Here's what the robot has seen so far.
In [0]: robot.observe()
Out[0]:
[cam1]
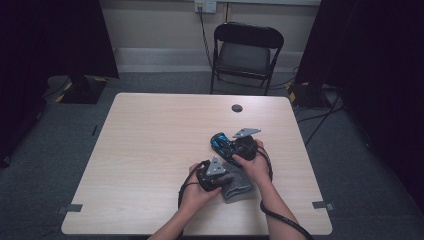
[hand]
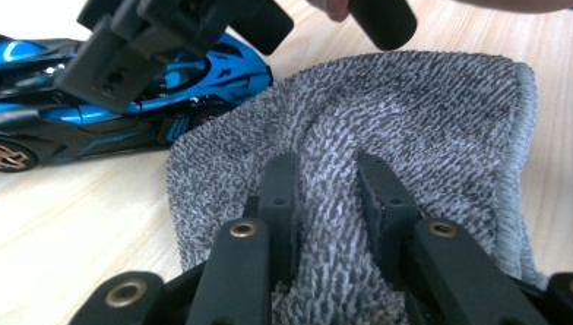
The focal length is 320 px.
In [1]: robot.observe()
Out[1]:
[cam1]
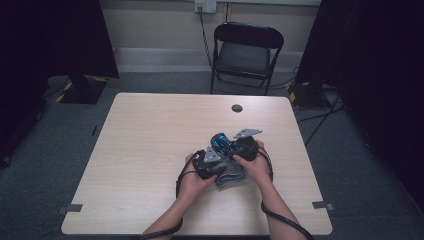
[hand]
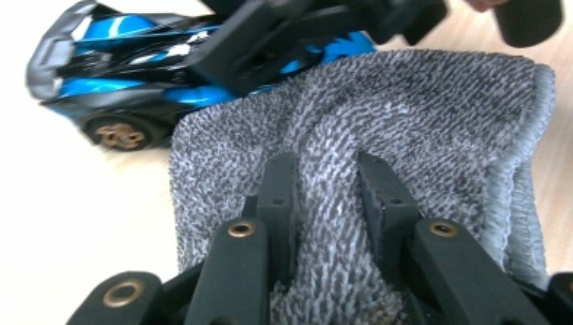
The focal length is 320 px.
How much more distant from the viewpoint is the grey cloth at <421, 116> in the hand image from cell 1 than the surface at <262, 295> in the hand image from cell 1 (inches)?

1.6 inches

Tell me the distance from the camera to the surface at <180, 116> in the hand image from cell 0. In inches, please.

5.7 inches

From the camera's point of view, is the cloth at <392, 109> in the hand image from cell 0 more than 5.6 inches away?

no

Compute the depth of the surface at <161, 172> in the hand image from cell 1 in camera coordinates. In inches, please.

5.4 inches

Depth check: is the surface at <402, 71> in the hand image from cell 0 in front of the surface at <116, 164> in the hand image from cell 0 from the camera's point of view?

yes

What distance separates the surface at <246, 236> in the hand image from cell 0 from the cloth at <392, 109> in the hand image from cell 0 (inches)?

2.3 inches

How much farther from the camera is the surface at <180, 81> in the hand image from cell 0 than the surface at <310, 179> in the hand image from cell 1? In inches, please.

2.6 inches

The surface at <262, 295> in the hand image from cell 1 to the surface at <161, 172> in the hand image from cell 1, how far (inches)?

4.0 inches

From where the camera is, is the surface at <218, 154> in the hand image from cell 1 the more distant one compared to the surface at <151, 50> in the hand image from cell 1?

no

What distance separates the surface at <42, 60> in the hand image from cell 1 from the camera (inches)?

5.0 inches

